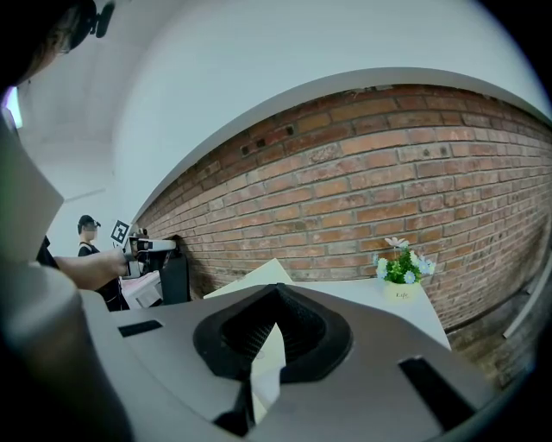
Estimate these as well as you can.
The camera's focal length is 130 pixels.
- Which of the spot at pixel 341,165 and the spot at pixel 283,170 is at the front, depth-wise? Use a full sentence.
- The nearer to the camera, of the spot at pixel 341,165 and the spot at pixel 283,170, is the spot at pixel 341,165.
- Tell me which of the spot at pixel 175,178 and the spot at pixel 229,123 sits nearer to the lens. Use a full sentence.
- Looking at the spot at pixel 175,178 and the spot at pixel 229,123, what sits nearer the lens is the spot at pixel 229,123.
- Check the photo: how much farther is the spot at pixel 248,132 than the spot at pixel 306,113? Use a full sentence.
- Behind the spot at pixel 306,113, at a greater camera distance, sits the spot at pixel 248,132, by 9.3 cm.
